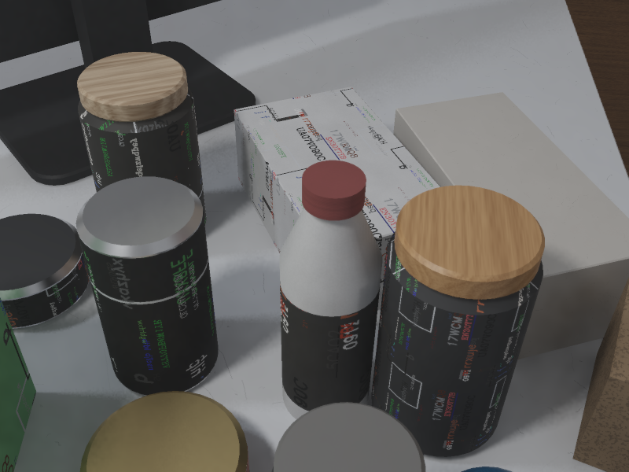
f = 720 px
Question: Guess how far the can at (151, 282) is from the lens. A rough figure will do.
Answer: about 0.37 m

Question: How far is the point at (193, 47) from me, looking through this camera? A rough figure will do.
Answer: about 0.79 m

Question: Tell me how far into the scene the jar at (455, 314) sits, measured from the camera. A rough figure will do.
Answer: about 0.33 m

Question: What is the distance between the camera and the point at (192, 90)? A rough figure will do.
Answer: about 0.70 m

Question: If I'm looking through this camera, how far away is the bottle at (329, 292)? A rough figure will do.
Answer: about 0.35 m

